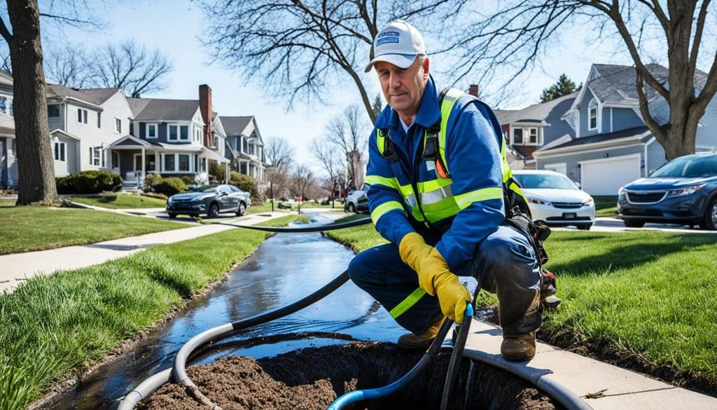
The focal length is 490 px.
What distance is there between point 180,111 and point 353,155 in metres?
18.7

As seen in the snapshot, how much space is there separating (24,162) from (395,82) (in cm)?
1605

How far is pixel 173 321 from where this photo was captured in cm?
412

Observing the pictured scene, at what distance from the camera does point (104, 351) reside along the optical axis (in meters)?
3.13

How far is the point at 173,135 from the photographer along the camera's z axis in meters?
41.3

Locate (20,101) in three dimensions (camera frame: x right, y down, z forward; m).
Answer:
(-10.42, -3.18, 15.18)

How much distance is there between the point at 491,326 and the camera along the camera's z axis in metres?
3.51

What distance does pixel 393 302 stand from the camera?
3092 millimetres

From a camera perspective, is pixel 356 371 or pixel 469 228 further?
pixel 356 371

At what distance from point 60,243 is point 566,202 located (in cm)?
1013

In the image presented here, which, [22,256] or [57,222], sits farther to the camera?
[57,222]

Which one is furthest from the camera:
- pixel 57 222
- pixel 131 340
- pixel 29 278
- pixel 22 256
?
pixel 57 222

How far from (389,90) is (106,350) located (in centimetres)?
242

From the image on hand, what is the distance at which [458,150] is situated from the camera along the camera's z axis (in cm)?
249

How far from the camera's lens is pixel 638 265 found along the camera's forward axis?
4746 millimetres

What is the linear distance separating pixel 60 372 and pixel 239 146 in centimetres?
5492

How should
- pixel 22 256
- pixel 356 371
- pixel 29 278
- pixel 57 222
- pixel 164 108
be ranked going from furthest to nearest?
pixel 164 108, pixel 57 222, pixel 22 256, pixel 29 278, pixel 356 371

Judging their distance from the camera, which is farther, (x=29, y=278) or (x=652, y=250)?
(x=652, y=250)

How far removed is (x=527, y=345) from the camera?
259 cm

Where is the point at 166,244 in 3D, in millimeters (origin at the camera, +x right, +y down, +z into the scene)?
(-3254, 676, 8328)

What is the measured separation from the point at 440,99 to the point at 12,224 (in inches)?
435

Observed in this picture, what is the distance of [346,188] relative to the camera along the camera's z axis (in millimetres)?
51594

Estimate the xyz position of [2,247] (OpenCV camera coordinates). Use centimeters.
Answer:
(-561, 66, 775)
